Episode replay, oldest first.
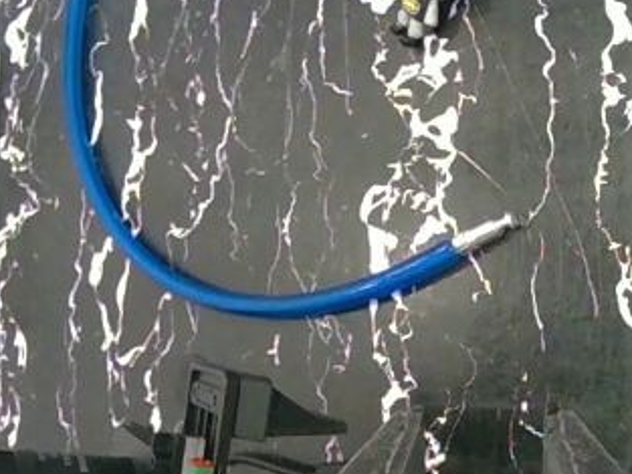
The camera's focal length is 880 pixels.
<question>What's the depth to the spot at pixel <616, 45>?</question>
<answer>38.6 centimeters</answer>
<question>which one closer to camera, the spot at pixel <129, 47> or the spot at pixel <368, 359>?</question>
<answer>the spot at pixel <368, 359></answer>
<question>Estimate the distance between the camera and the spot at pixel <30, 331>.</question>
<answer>62.7 centimeters</answer>
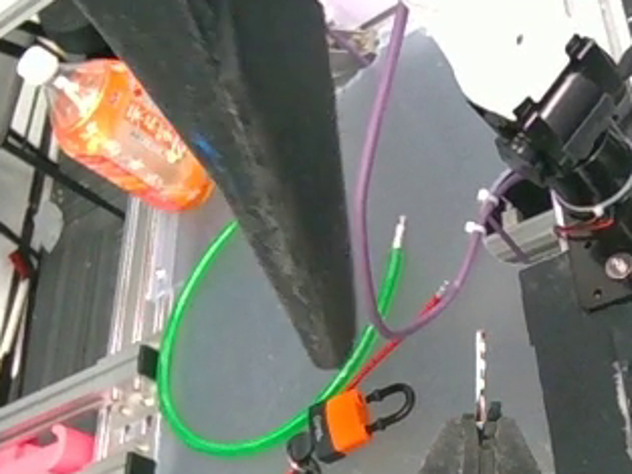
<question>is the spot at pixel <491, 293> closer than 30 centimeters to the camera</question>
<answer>no</answer>
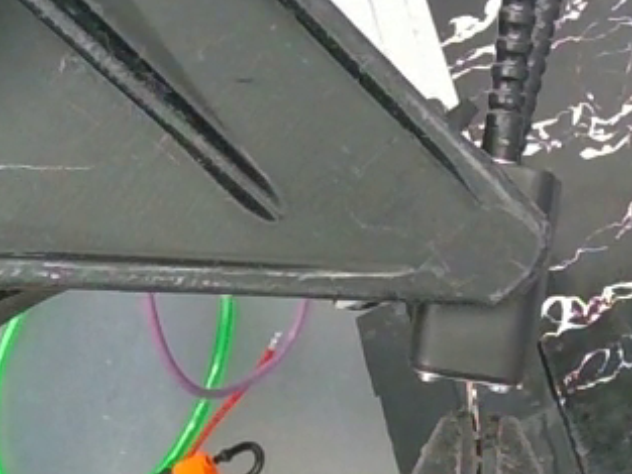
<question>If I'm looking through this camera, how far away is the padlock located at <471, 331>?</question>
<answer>11.9 centimeters</answer>
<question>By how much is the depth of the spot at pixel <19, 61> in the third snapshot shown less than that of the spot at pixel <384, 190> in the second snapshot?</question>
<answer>65.3 centimeters</answer>
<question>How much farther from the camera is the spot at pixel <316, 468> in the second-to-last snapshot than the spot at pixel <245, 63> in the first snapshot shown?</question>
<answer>13.3 centimeters</answer>
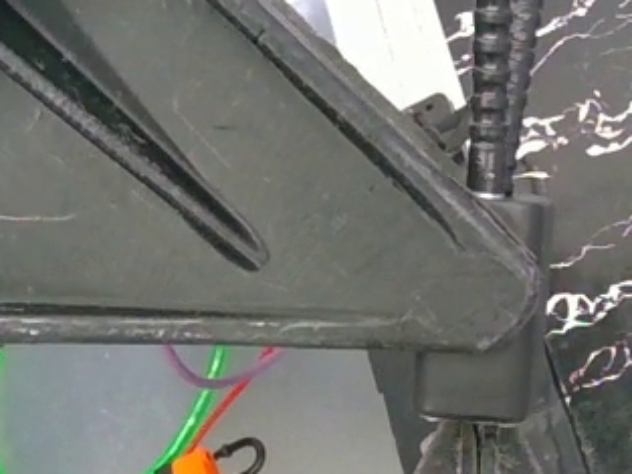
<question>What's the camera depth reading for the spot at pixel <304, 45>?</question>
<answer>10.6 centimeters</answer>
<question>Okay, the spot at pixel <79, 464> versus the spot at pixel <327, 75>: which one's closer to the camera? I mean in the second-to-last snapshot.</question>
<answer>the spot at pixel <327, 75></answer>
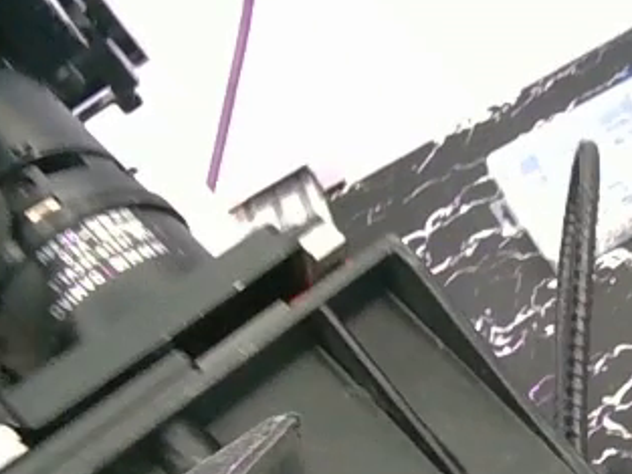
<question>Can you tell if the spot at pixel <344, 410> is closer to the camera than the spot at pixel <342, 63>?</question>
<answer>yes</answer>
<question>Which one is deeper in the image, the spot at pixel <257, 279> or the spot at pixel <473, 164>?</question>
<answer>the spot at pixel <473, 164></answer>
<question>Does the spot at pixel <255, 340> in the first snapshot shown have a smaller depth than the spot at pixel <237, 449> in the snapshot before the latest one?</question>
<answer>yes</answer>
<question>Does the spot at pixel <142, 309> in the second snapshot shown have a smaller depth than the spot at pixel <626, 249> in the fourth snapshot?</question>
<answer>no</answer>
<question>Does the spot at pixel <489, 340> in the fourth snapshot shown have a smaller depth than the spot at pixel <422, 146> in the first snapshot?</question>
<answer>yes</answer>
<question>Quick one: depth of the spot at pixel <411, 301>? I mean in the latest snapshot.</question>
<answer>20.1 centimeters</answer>
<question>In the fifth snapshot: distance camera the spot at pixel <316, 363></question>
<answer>19.6 centimeters</answer>
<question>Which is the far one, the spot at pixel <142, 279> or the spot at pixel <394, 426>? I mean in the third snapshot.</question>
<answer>the spot at pixel <394, 426></answer>
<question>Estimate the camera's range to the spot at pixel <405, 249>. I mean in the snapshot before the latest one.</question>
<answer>11.1 centimeters</answer>
